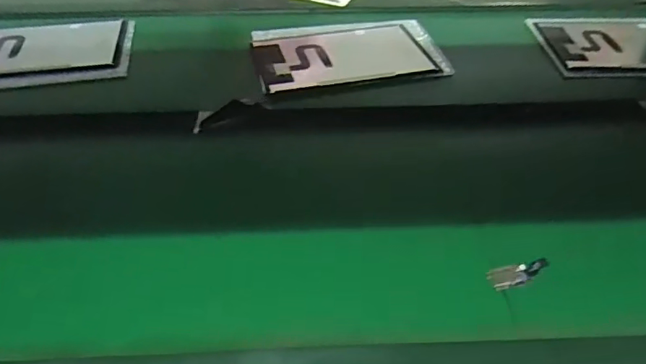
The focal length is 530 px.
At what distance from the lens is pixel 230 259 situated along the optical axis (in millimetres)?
632

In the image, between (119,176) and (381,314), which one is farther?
(119,176)

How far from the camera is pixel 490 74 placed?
2.504 ft

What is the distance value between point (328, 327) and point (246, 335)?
9.6cm

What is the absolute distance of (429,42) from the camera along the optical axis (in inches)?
31.61

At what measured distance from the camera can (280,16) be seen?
2.871 ft

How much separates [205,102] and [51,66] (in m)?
0.247

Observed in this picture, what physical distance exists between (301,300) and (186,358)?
0.239m

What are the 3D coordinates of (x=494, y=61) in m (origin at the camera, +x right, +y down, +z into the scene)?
(0.254, -0.178, 0.782)

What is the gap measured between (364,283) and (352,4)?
1.694ft

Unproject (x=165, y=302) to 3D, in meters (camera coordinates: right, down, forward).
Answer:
(-0.180, 0.138, 0.602)

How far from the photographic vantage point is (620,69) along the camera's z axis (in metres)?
0.729

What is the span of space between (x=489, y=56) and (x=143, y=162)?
54.7cm

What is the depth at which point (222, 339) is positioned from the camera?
2.000 ft

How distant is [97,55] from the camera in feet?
2.564

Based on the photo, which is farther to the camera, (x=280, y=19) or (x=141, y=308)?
(x=280, y=19)

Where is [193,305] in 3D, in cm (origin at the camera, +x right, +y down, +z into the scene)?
(-15.0, 14.3, 60.9)

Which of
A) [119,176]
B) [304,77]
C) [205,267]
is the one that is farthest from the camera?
[119,176]

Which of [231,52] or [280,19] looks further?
[280,19]

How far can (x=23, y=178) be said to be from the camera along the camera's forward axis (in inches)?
31.70

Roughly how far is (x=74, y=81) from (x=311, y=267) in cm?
42.8

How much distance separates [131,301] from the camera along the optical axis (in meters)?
0.590

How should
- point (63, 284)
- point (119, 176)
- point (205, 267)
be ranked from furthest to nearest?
point (119, 176)
point (205, 267)
point (63, 284)
